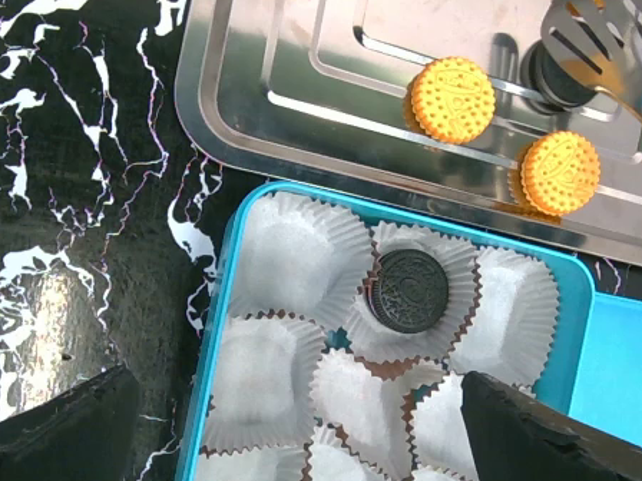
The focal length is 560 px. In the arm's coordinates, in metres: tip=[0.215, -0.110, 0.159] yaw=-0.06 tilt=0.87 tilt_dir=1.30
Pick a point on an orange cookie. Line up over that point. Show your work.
Orange cookie: pixel (453, 99)
Where the gripper would land: (238, 342)
Offset right in the picture ≈ 0.114 m
Offset up in the picture ≈ 0.134 m
Picture right, in the arm's axes = (cos(yaw), sin(yaw)) = (cos(-0.06), sin(-0.06)) = (0.998, -0.060)
Picture up, in the arm's axes = (-sin(yaw), cos(yaw)) = (0.060, 0.998)
Move = offset right * picture right + offset up * picture up = 0.114 * (0.998, -0.060) + 0.134 * (0.060, 0.998) = (0.122, 0.127) m
Goal = tip + move = (0.215, -0.110) + (0.122, 0.127) = (0.337, 0.017) m
Length of the move = sqrt(0.122^2 + 0.127^2) = 0.176 m
Lined up before the move (within 0.02 m)? 0.176 >= 0.02, so no
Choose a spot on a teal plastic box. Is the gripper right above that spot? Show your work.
Teal plastic box: pixel (631, 365)
Where the gripper would land: (238, 342)
Offset right in the picture ≈ 0.250 m
Offset up in the picture ≈ -0.016 m
Picture right, in the arm's axes = (cos(yaw), sin(yaw)) = (cos(-0.06), sin(-0.06)) = (0.998, -0.060)
Picture up, in the arm's axes = (-sin(yaw), cos(yaw)) = (0.060, 0.998)
Move = offset right * picture right + offset up * picture up = 0.250 * (0.998, -0.060) + (-0.016) * (0.060, 0.998) = (0.249, -0.031) m
Goal = tip + move = (0.215, -0.110) + (0.249, -0.031) = (0.464, -0.141) m
Length of the move = sqrt(0.249^2 + (-0.031)^2) = 0.251 m
Lined up (within 0.02 m)? 0.251 >= 0.02, so no
